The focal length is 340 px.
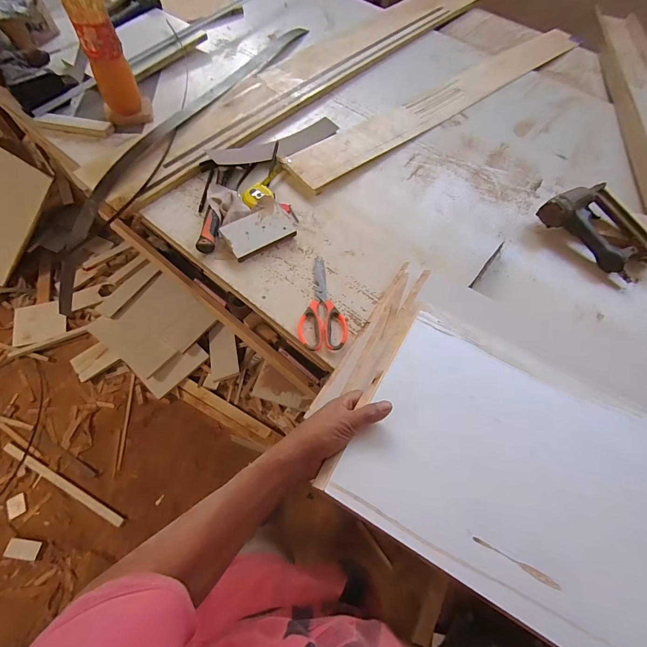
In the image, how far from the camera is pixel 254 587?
43.3cm

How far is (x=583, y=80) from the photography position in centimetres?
106.7

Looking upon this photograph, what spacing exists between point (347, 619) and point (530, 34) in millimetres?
1689

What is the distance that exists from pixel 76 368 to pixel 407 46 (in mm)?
1639

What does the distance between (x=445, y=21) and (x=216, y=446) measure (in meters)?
1.723

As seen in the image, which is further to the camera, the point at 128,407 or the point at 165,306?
the point at 165,306

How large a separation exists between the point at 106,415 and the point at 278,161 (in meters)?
1.113

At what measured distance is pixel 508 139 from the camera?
89.8 cm

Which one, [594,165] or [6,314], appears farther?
[6,314]

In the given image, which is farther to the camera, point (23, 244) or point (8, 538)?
point (23, 244)

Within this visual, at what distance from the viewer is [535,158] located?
87.1 cm

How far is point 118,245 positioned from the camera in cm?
156.8

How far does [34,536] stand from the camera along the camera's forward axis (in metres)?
1.087

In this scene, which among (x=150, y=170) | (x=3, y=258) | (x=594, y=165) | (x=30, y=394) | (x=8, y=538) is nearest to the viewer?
(x=150, y=170)

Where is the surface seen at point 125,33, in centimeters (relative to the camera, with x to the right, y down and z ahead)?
(-58.9, -86.4, 100.8)

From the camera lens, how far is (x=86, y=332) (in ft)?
4.493

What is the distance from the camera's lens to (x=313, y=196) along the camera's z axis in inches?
30.31

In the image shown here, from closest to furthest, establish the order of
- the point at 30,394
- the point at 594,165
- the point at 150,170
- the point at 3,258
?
the point at 150,170 < the point at 594,165 < the point at 30,394 < the point at 3,258

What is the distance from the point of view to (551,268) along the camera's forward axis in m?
0.709

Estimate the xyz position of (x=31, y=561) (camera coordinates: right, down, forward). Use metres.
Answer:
(-0.899, 0.733, 1.043)

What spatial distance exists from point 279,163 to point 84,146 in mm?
479

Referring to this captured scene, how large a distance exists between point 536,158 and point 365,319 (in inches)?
26.54

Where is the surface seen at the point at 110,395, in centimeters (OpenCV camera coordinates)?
(-82.5, 27.9, 131.3)
